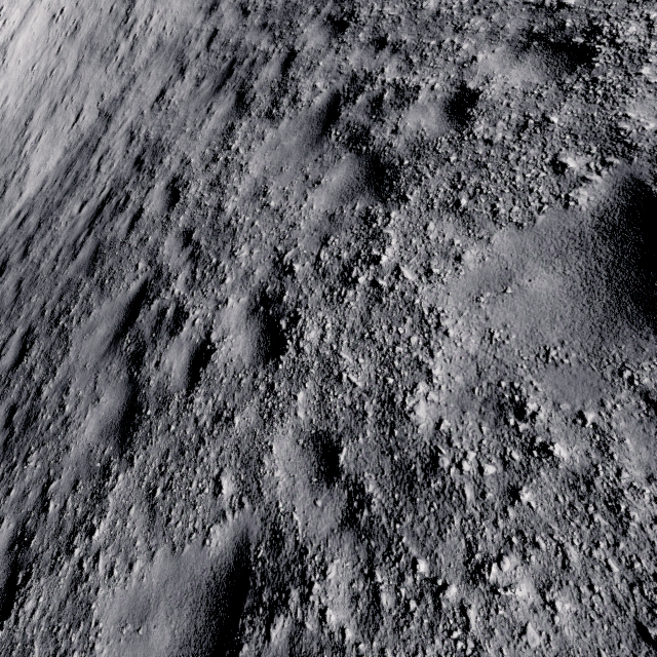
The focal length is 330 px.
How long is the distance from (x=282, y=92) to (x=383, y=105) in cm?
235

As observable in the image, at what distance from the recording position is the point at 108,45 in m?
11.6

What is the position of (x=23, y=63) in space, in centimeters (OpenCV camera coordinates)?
(-1337, -1162, 1438)

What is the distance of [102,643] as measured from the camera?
2875mm

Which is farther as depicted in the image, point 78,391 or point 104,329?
point 104,329

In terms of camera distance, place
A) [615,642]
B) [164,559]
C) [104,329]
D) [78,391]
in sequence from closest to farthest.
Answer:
[615,642], [164,559], [78,391], [104,329]

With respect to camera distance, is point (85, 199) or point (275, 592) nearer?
point (275, 592)

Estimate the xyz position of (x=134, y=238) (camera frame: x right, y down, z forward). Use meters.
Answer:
(-3.50, -1.63, 5.95)

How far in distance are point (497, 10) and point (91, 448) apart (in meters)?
7.36

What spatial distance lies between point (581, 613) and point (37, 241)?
38.6ft

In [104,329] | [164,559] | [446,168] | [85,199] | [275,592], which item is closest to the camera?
[275,592]

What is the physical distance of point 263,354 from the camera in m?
3.43

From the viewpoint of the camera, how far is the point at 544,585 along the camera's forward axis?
1.81 meters

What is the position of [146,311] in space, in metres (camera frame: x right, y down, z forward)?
(-2.67, -0.25, 4.81)

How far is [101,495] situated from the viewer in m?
3.65

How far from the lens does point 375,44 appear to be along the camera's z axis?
4.96 meters

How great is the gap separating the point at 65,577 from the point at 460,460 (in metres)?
4.14

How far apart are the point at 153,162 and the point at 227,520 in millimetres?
7316

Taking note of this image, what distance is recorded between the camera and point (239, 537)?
2.71 meters

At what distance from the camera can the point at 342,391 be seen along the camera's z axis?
2.85 meters

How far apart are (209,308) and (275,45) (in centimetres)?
598

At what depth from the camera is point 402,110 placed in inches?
160
